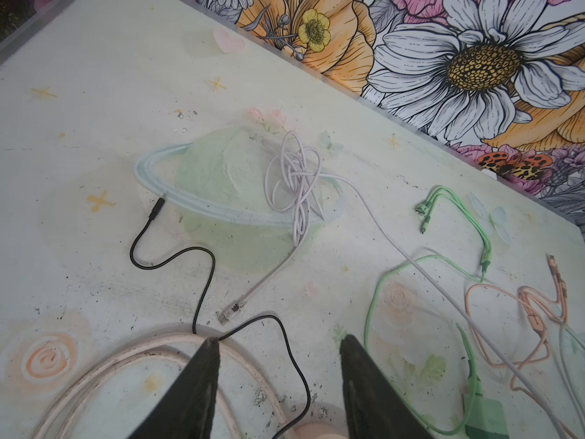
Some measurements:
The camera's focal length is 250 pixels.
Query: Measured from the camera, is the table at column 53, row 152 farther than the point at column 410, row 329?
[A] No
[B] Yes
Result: A
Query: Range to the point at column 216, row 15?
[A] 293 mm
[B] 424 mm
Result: B
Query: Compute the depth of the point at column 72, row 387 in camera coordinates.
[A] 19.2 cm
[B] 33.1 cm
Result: A
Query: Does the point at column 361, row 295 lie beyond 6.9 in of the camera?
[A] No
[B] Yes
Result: B
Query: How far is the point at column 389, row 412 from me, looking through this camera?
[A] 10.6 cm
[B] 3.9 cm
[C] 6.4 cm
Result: C
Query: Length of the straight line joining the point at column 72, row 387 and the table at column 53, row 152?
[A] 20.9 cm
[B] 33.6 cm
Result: A
